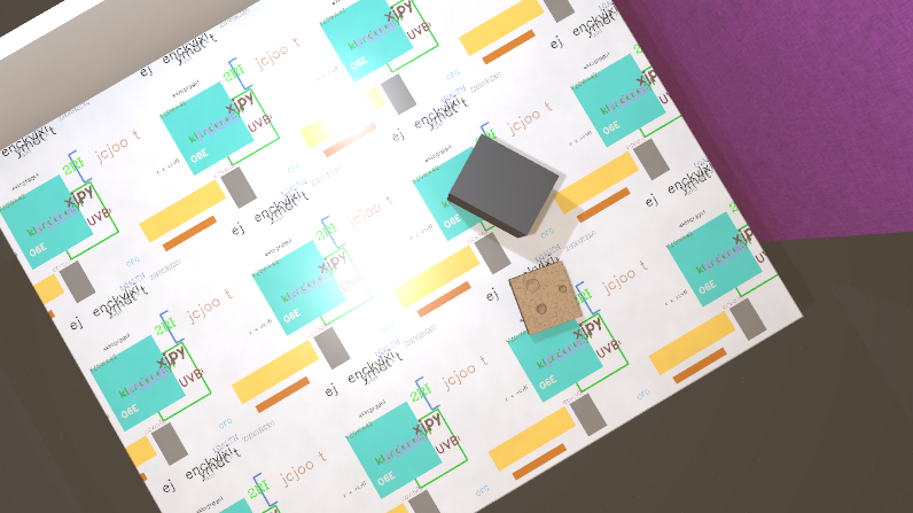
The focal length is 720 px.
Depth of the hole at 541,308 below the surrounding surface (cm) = 0.8
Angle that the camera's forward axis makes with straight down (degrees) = 3
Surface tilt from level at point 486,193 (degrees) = 0
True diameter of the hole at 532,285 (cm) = 1.7
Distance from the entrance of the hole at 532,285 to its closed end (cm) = 0.5
